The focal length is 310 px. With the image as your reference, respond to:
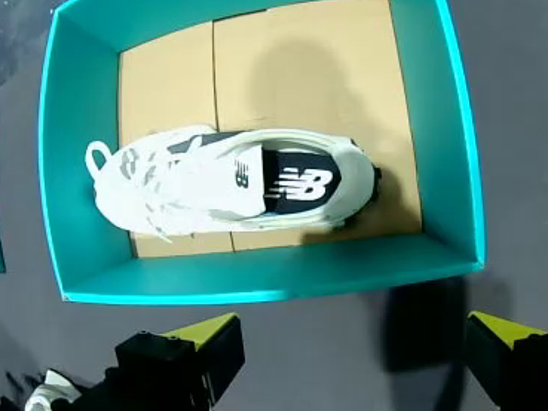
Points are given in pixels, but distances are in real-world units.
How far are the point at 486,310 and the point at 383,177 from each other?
21.5cm

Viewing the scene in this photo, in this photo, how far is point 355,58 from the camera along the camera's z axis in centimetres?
31.0

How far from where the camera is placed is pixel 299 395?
1.181ft

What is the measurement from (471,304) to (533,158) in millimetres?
202

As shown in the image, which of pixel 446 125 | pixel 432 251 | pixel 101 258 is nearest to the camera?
pixel 446 125

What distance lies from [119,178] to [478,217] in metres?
0.313

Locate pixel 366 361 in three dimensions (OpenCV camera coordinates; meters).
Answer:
(0.104, 0.192, 0.340)

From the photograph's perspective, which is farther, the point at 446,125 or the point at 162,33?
the point at 162,33

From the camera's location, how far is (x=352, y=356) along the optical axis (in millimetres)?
342

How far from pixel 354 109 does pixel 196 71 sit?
190 mm

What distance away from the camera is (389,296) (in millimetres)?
329

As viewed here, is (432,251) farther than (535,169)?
No

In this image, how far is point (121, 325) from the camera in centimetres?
40.3

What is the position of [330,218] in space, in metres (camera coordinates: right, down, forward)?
(0.043, 0.010, 0.237)

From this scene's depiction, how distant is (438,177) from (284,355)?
0.898 feet

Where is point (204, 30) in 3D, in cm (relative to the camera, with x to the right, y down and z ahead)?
(-9.7, -21.0, 33.9)

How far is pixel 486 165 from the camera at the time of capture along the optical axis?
29.7 centimetres

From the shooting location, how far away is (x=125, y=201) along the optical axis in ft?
0.945

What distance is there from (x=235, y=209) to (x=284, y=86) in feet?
0.513

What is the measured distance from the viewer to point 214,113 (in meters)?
0.345

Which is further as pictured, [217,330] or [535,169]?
[535,169]

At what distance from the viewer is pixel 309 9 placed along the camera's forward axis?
31.4 cm

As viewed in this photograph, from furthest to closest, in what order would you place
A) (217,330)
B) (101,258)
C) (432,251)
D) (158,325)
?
(158,325) > (101,258) > (432,251) > (217,330)
